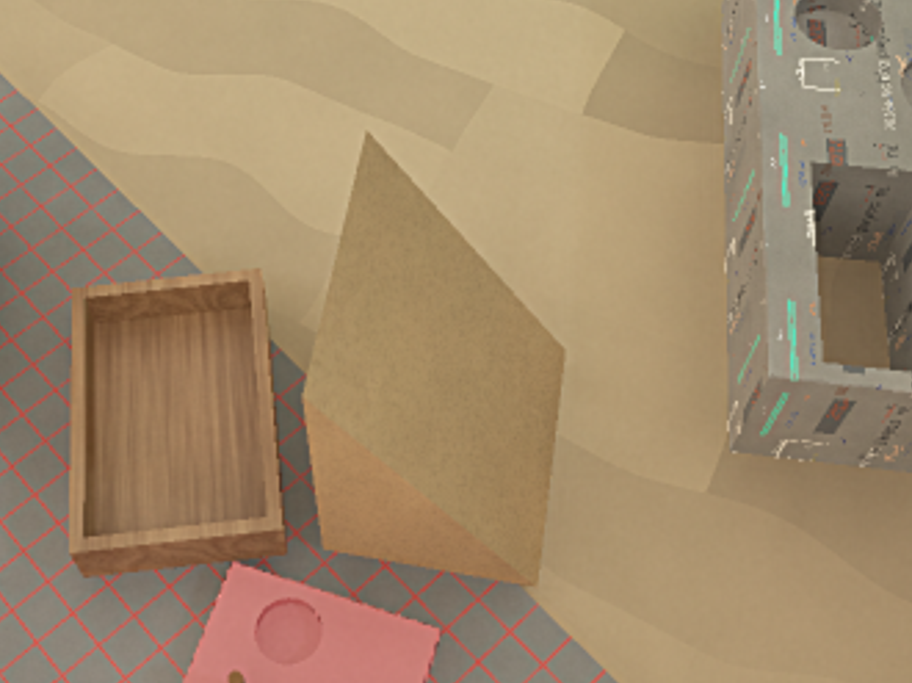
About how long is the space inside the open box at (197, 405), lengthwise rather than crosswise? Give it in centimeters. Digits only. 8.7
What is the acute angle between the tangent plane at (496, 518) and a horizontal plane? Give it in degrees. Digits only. 57
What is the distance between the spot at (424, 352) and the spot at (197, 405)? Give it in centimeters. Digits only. 10.0
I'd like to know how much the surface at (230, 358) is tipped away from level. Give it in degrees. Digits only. 0
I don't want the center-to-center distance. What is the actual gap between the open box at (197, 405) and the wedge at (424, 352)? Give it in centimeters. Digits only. 1.1
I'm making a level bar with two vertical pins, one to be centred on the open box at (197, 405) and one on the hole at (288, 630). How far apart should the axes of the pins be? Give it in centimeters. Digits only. 8.2
